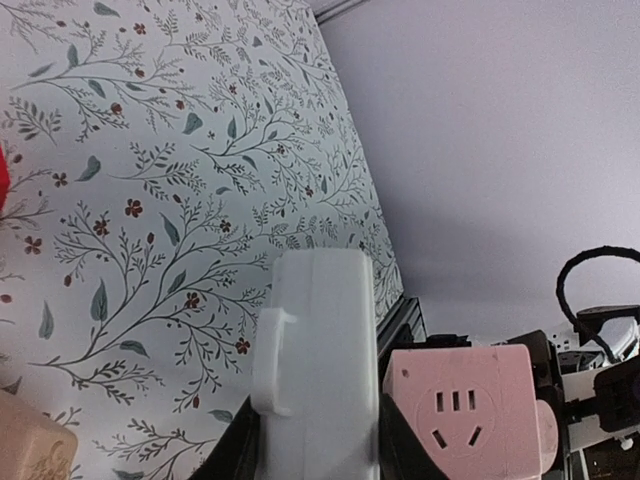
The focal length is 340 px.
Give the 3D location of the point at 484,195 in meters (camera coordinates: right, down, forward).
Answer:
(0.352, -0.084, 0.655)

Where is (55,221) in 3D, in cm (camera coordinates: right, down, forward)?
(-18.8, -1.0, 19.7)

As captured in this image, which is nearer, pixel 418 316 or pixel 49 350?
pixel 49 350

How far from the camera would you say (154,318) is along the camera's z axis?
0.252m

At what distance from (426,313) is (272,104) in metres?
0.581

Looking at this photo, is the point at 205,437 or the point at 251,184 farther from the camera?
the point at 251,184

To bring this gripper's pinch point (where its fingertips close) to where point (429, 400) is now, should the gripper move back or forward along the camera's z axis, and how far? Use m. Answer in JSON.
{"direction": "forward", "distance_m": 0.018}

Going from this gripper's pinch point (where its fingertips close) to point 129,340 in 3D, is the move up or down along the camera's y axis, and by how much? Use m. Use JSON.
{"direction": "down", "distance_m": 0.028}

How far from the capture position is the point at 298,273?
0.097m

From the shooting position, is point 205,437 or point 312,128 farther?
point 312,128

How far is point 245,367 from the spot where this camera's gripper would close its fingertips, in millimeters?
251

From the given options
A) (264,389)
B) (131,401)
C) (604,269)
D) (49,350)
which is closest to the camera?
(264,389)

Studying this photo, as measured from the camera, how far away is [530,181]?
59.8cm

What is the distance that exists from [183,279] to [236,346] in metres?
0.087

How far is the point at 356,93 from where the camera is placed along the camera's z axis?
0.752 metres

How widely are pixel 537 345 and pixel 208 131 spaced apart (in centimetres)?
35.6

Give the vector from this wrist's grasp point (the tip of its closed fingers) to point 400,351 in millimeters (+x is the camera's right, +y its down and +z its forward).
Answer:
(32, -7, 32)

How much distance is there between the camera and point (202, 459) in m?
0.246

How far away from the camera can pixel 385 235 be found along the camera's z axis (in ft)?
2.314

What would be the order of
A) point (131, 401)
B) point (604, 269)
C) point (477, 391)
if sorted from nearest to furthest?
point (477, 391) → point (131, 401) → point (604, 269)

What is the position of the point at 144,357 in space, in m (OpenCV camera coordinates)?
(-0.136, 0.096, 0.234)

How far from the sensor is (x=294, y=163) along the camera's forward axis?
1.566ft

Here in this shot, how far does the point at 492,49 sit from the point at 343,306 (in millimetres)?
733

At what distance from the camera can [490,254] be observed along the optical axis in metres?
0.669

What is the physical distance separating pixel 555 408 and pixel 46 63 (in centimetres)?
43.6

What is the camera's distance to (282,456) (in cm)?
7.1

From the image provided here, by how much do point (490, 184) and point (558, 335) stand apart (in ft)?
1.115
